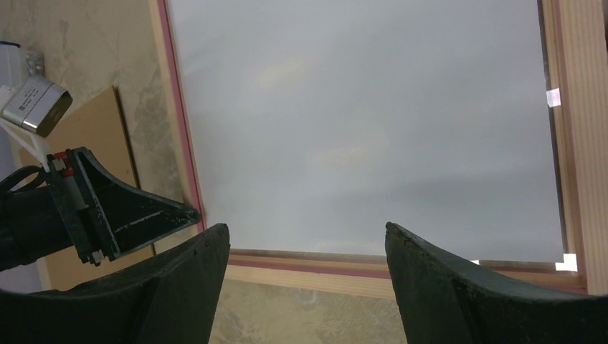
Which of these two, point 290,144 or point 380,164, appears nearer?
point 380,164

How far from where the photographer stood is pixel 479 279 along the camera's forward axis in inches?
3.10

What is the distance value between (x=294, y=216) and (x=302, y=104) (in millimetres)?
97

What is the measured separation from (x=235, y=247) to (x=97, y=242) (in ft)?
0.391

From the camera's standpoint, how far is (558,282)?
17.6 cm

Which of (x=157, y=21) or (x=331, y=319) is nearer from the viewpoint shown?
(x=331, y=319)

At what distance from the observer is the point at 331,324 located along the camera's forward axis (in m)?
0.272

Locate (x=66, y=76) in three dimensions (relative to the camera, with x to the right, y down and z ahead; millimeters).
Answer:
(-377, -155, 475)

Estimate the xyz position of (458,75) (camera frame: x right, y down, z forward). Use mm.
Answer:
(93, -63, 194)

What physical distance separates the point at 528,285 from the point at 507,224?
13.6 centimetres

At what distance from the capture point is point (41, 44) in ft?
1.664

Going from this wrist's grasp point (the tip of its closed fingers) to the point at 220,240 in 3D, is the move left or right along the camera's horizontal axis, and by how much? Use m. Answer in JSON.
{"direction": "left", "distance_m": 0.036}

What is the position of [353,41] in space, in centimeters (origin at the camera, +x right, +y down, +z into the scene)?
(3.2, -9.9, 22.6)

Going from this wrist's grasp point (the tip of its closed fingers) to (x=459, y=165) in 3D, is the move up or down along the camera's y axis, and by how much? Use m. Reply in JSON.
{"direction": "up", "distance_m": 0.033}

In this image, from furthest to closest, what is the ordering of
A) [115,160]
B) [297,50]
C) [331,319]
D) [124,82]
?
[115,160] → [124,82] → [331,319] → [297,50]

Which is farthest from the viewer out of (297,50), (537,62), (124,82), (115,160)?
(115,160)

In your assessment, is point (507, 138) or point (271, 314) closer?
point (507, 138)

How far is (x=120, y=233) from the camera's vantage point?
0.903ft

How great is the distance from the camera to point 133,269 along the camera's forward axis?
89 millimetres

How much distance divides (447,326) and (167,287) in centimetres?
7.5

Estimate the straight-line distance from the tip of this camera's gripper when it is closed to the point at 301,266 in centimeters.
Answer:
12.7

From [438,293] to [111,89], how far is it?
1.498 feet

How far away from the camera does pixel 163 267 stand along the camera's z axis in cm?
8.7

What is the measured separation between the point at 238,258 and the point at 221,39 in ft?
0.695

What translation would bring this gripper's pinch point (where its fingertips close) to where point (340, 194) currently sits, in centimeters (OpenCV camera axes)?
(2.6, -1.2, 10.1)

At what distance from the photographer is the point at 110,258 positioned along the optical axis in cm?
26.3

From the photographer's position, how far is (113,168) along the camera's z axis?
0.431 meters
